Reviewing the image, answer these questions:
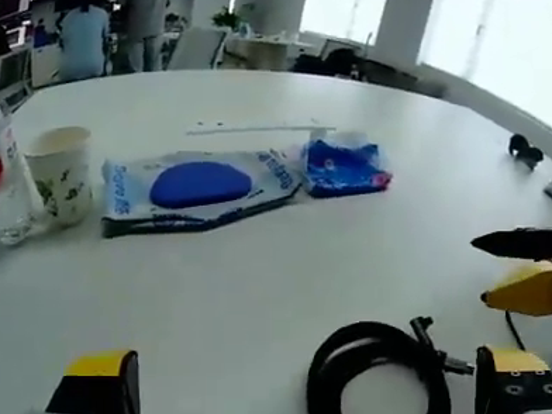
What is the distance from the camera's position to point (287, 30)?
4263 millimetres

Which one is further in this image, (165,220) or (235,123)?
(235,123)

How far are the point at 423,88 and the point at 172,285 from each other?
8.926 ft

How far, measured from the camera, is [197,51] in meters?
1.676

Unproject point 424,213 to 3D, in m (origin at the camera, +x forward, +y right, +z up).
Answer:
(0.361, 0.196, -0.006)

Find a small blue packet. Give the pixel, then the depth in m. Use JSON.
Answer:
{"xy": [345, 165], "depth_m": 0.397}

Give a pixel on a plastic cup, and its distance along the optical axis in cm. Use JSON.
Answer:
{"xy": [62, 180], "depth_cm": 21.8}

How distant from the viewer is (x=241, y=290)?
222 millimetres

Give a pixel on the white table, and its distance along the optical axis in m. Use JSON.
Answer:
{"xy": [241, 289], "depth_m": 0.223}

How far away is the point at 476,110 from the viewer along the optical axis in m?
2.068

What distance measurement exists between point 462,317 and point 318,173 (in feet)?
0.774

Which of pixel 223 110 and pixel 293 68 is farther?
pixel 293 68

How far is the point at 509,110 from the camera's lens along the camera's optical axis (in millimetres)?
1793

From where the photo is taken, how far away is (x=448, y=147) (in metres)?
0.656

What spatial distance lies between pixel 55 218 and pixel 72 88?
718 millimetres

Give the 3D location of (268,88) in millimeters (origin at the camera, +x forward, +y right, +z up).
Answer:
(792, -25, 334)

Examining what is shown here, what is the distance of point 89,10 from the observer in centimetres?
158.4

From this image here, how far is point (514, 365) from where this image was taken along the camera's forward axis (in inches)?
2.75

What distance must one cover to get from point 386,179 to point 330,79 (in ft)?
2.785

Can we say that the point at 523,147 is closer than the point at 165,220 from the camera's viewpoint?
No
